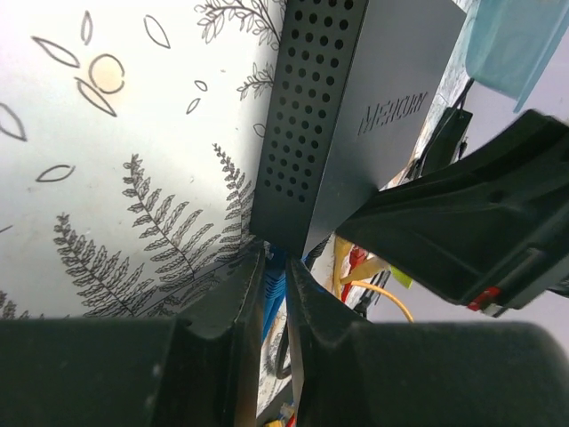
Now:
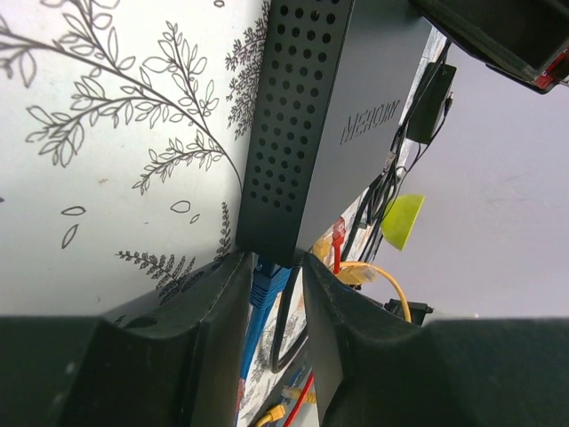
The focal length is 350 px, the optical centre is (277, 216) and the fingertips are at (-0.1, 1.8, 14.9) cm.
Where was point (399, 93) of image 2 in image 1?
[427, 85]
